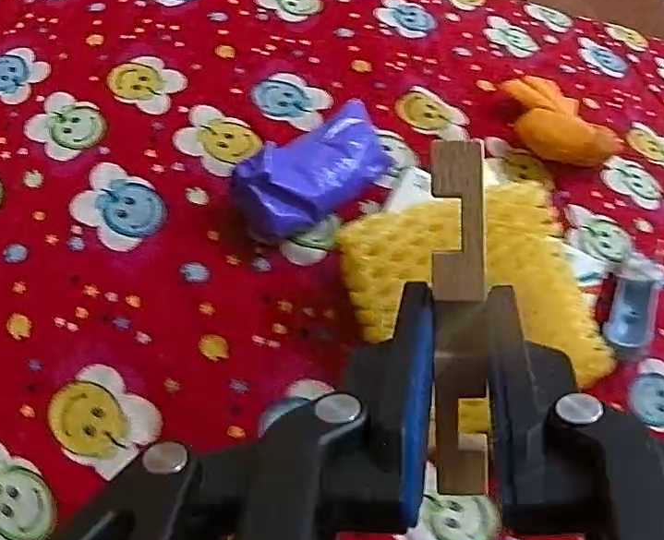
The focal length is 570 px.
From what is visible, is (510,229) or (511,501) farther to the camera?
(510,229)

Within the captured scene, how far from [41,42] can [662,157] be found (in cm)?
36.3

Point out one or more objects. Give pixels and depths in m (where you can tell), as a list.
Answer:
- crumpled purple wrapper (312, 177): 0.217 m
- yellow foam net (400, 265)
- red smiley-flower tablecloth (58, 246): 0.204 m
- orange peel (561, 122): 0.255 m

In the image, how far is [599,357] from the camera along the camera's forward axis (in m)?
0.178

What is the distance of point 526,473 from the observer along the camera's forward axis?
0.071 m

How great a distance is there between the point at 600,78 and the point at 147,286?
12.00 inches

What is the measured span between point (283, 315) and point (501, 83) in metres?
0.193

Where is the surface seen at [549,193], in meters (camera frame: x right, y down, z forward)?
(0.106, -0.036, 0.263)

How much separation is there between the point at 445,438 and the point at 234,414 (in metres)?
0.091

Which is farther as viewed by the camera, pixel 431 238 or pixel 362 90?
pixel 362 90

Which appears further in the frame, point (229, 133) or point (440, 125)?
point (440, 125)

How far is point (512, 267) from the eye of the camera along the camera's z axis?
0.182 metres

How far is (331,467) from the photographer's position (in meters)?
0.077

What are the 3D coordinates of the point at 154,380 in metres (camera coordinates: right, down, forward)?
(-0.062, 0.039, 0.187)

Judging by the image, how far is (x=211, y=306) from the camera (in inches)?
8.07

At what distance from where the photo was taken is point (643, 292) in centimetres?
22.5

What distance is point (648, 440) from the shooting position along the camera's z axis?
6.9 cm

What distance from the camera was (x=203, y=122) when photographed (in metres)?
0.250
